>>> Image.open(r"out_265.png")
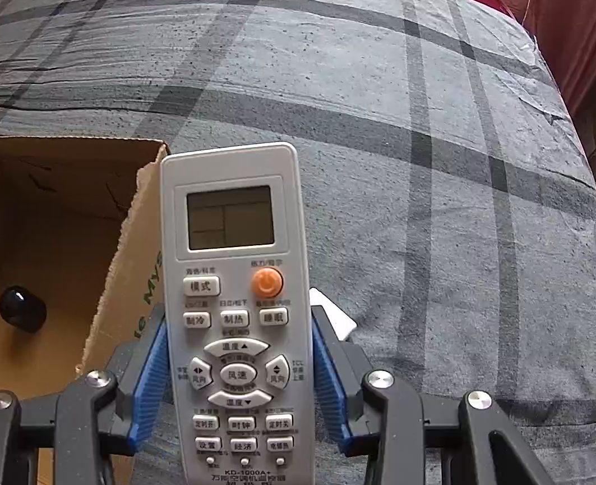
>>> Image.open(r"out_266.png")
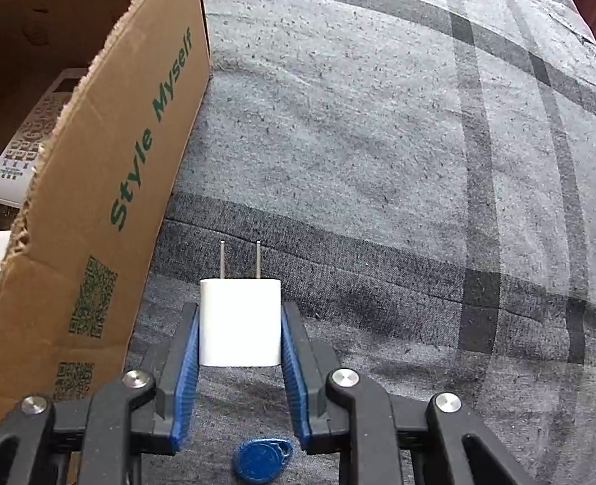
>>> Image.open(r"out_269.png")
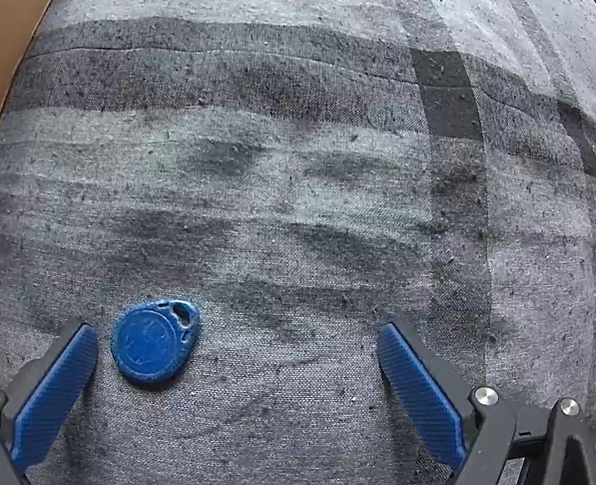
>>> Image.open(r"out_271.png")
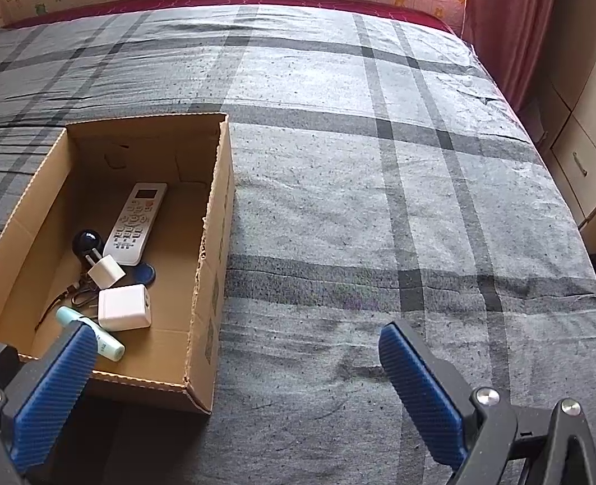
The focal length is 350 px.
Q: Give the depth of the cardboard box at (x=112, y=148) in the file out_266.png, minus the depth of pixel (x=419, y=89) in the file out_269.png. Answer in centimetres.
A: -2.1cm
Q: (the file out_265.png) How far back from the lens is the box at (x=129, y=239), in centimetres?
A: 18.3cm
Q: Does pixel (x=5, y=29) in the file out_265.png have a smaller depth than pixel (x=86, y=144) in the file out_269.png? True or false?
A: False
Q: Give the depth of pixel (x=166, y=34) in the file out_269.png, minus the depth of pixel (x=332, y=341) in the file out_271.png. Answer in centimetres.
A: -21.3cm
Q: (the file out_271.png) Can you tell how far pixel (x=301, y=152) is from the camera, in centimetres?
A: 49.9cm
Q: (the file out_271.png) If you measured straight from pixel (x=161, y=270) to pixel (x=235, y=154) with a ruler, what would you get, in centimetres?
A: 20.6cm
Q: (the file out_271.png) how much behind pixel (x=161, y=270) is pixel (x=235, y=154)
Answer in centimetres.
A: 11.6cm
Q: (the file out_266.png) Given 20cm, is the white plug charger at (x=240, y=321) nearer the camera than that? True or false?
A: True
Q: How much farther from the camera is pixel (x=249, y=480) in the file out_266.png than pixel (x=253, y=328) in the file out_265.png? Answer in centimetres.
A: 5.5cm
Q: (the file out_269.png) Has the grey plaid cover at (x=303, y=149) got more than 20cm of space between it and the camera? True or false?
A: False
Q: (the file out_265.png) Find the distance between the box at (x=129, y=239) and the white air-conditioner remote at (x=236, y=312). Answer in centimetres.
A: 11.8cm
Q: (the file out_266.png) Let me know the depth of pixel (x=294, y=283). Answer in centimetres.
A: 19.6cm
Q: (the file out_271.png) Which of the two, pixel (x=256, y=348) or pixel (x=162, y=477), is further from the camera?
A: Pixel (x=256, y=348)
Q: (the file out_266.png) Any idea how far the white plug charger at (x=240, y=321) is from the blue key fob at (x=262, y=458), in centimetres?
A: 11.0cm
